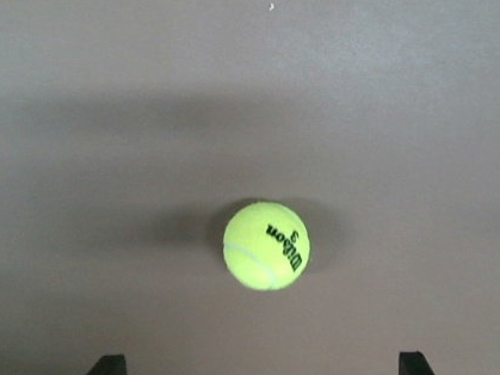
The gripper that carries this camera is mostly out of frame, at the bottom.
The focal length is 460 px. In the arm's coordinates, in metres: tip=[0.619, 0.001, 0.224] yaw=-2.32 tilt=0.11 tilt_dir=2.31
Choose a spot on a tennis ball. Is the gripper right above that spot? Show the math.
Tennis ball: at (265, 243)
Where the gripper would land: (279, 217)
Gap right in the picture ≈ -0.009 m
Gap up in the picture ≈ -0.015 m
Picture right, in the arm's axes = (cos(yaw), sin(yaw)) = (cos(-2.32), sin(-2.32)) = (-0.681, -0.732)
Picture up, in the arm's axes = (-sin(yaw), cos(yaw)) = (0.732, -0.681)
Move = gap right × picture right + gap up × picture up = -0.009 × (-0.681, -0.732) + (-0.015) × (0.732, -0.681) = (-0.005, 0.017) m
Target = tip + move = (0.619, 0.001) + (-0.005, 0.017) = (0.614, 0.018) m
Length of the move = √((-0.005)² + 0.017²) = 0.018 m
Lined up (within 0.02 m)? 0.018 < 0.02, so yes
